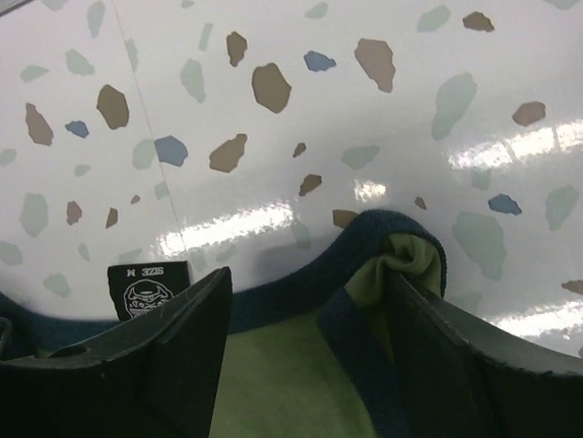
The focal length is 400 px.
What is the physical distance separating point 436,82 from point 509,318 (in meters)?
0.089

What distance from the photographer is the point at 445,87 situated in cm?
13.8

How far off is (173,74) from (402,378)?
0.143 meters

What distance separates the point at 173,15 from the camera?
16.3cm

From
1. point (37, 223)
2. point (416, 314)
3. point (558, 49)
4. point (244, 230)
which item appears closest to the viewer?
point (416, 314)

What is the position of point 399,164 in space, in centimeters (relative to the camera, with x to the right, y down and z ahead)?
(4.0, -2.0, 14.5)

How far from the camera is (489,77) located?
13.4cm

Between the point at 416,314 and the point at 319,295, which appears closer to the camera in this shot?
the point at 416,314

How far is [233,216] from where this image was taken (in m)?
0.165

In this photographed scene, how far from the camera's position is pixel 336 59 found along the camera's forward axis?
0.147 metres

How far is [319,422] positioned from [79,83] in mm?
175

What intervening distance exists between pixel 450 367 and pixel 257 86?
0.121 metres

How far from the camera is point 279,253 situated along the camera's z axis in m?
0.161

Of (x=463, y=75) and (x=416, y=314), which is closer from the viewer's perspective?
(x=416, y=314)

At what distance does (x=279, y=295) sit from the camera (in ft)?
0.532

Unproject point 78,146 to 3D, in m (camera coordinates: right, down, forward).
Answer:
(-0.094, -0.032, 0.181)

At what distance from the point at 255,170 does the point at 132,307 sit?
0.279 feet

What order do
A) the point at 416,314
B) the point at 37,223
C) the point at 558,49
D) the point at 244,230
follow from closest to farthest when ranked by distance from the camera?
the point at 416,314 → the point at 558,49 → the point at 244,230 → the point at 37,223

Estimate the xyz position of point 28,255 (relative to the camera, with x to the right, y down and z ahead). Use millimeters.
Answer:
(-126, 18, 195)

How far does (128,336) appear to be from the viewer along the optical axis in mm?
84

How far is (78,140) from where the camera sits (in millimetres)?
181

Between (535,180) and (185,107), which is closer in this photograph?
(535,180)
